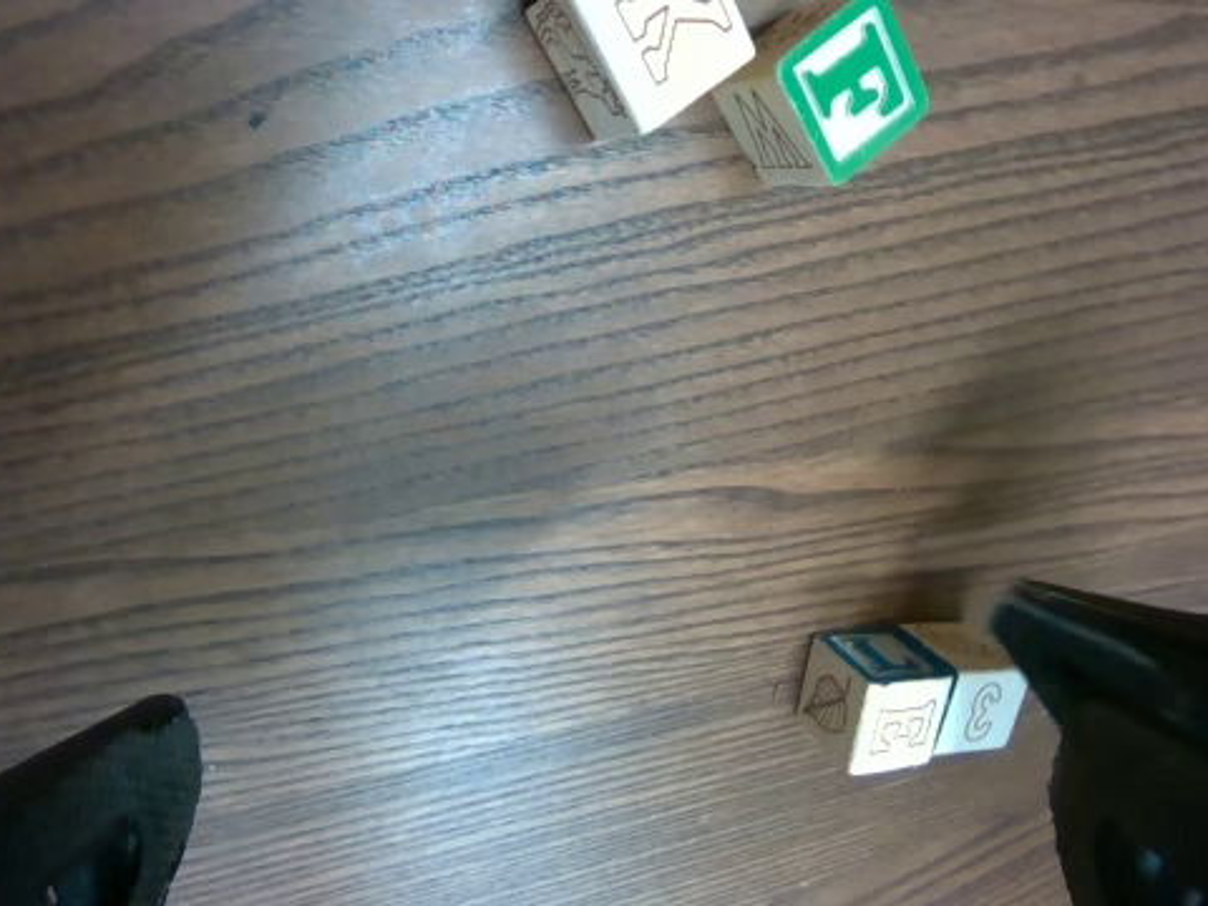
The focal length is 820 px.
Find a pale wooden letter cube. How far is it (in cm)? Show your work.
Location: (877, 683)
Endpoints: (799, 703), (947, 703)
Size in pixels = 947 − 799 = 148 px
True size ≈ 4.5 cm
Distance from the camera = focal length × true size ÷ size in pixels = 820 × 4.5 ÷ 148 = 24.9 cm
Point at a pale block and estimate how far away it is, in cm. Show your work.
Location: (990, 690)
Endpoints: (958, 626), (988, 748)
Size in pixels = √((988 − 958)² + (748 − 626)²) = 126 px
True size ≈ 3.8 cm
Distance from the camera = focal length × true size ÷ size in pixels = 820 × 3.8 ÷ 126 = 24.7 cm
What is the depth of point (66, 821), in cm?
6.9
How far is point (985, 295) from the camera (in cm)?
23.7
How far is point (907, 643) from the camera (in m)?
0.252
